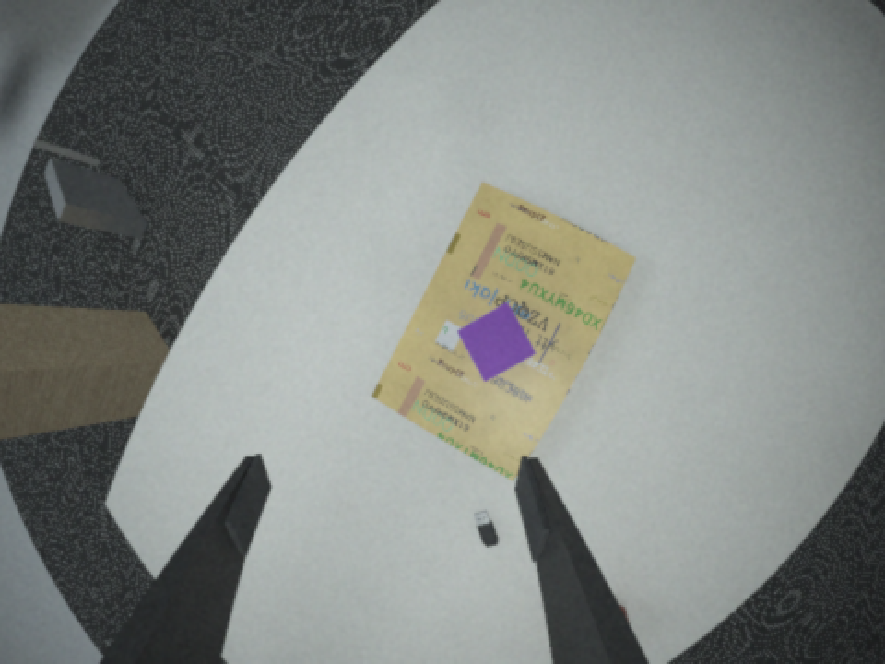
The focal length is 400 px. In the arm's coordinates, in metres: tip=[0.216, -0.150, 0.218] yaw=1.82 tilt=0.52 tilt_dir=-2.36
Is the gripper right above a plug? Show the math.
Plug: at (485, 528)
Going straight down, the gripper lands at: (474, 393)
Error right in the picture ≈ 0.011 m
Error up in the picture ≈ -0.131 m
Picture right, in the arm's axes = (cos(yaw), sin(yaw)) = (cos(1.82), sin(1.82)) = (-0.247, 0.969)
Picture up, in the arm's axes = (-sin(yaw), cos(yaw)) = (-0.969, -0.247)
Move = error right · picture right + error up · picture up = 0.011 · (-0.247, 0.969) + (-0.131) · (-0.969, -0.247) = (0.124, 0.043) m
Target = tip + move = (0.216, -0.150) + (0.124, 0.043) = (0.340, -0.107) m
Length of the move = √(0.124² + 0.043²) = 0.131 m
Lined up (within 0.02 m)? 0.131 ≥ 0.02, so no
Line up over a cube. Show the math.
Cube: at (496, 342)
Going straight down, the gripper lands at: (474, 393)
Error right in the picture ≈ 0.022 m
Error up in the picture ≈ 0.043 m
Picture right, in the arm's axes = (cos(yaw), sin(yaw)) = (cos(1.82), sin(1.82)) = (-0.247, 0.969)
Picture up, in the arm's axes = (-sin(yaw), cos(yaw)) = (-0.969, -0.247)
Move = error right · picture right + error up · picture up = 0.022 · (-0.247, 0.969) + 0.043 · (-0.969, -0.247) = (-0.047, 0.011) m
Target = tip + move = (0.216, -0.150) + (-0.047, 0.011) = (0.169, -0.139) m
Length of the move = √((-0.047)² + 0.011²) = 0.048 m
Lined up before the move (within 0.02 m)? 0.048 ≥ 0.02, so no
